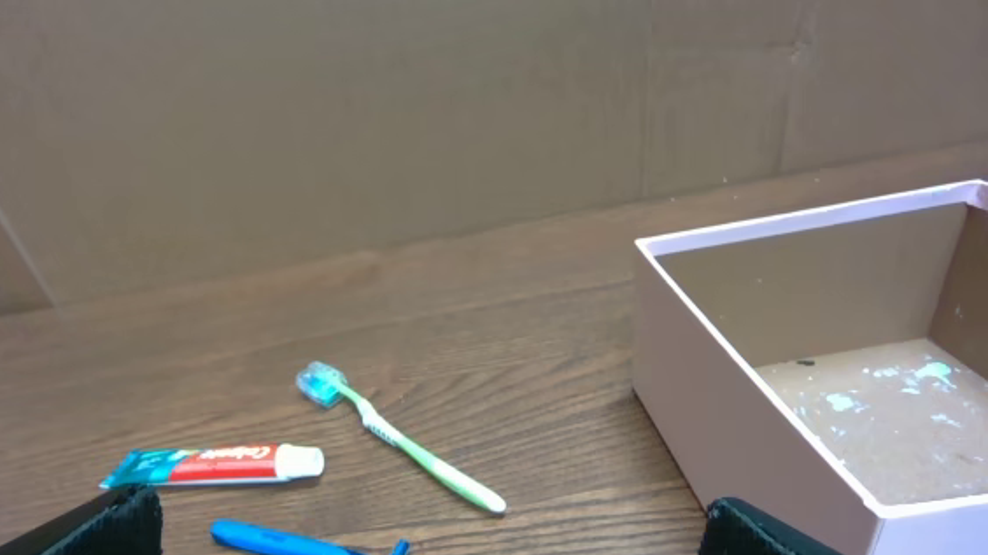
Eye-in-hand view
**Before grasping the toothbrush at (324,384), should you move the gripper right? Return JSON.**
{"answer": false}

**how far away is the toothbrush at (324,384) from the camera in this shot
[centimetres] Round it. Return JSON.**
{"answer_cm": 40}

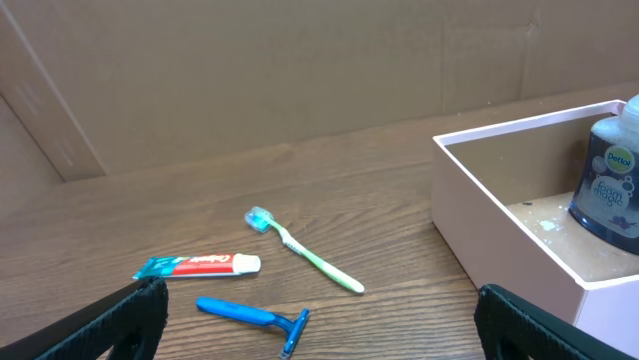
**Before grasping the blue razor at (247,314), should you move the gripper right? Return JSON.**
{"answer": false}

**how far away is the white-capped toothpaste tube at (230,264) from the camera in this shot
[centimetres] Round it. Return JSON.**
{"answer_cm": 34}

